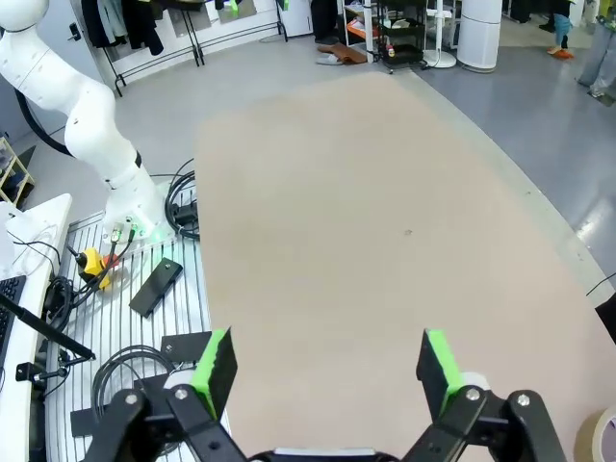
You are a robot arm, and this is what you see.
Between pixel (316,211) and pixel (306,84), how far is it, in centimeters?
244.2 cm
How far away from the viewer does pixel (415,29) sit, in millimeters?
2378 mm
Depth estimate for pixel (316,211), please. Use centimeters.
62.9 cm
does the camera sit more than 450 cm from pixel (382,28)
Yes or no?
No
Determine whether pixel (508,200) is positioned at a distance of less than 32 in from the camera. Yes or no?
Yes
